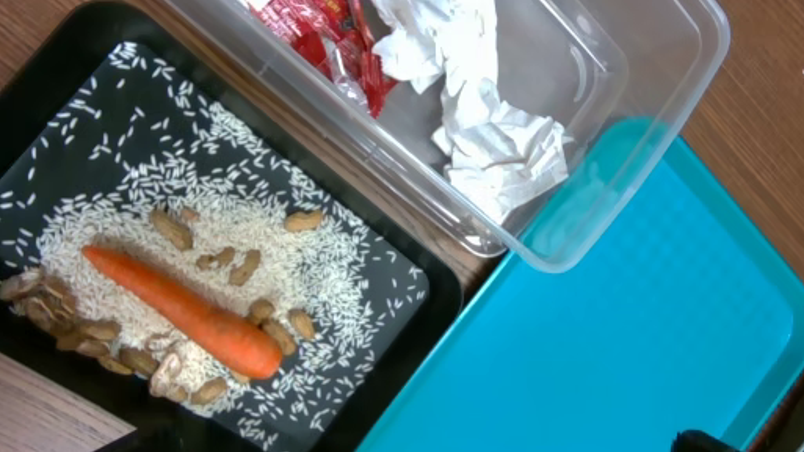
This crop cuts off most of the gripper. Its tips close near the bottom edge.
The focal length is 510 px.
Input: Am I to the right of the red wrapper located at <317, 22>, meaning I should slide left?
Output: yes
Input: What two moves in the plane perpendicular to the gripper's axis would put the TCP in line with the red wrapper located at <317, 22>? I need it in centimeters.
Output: 7 cm to the left, then 7 cm up
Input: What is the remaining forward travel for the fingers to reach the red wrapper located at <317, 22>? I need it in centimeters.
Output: approximately 27 cm
